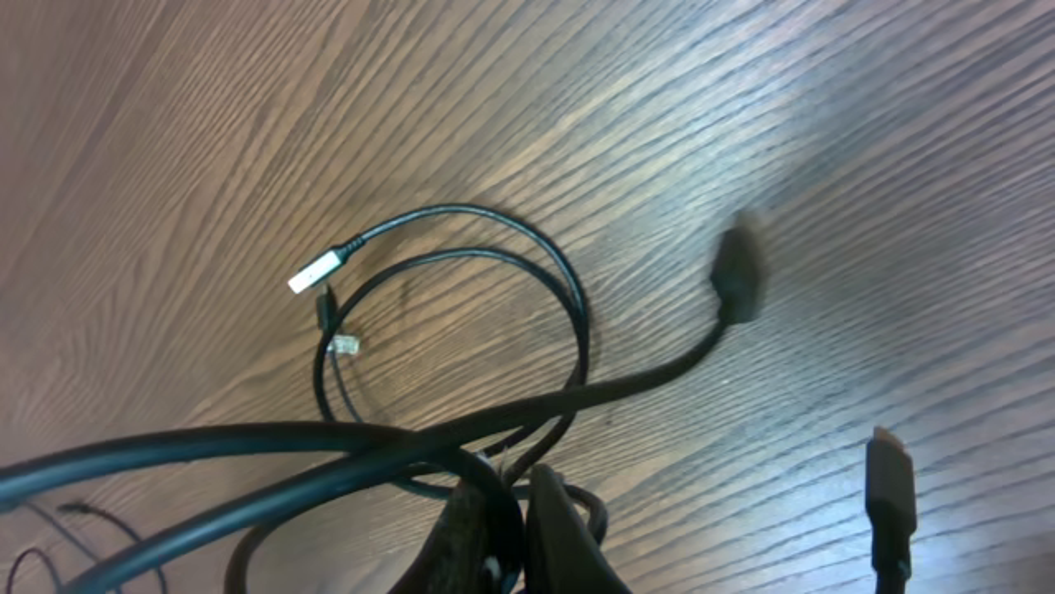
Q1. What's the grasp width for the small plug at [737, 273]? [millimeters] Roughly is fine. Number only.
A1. 21

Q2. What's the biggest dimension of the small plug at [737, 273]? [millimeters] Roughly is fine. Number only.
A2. 41

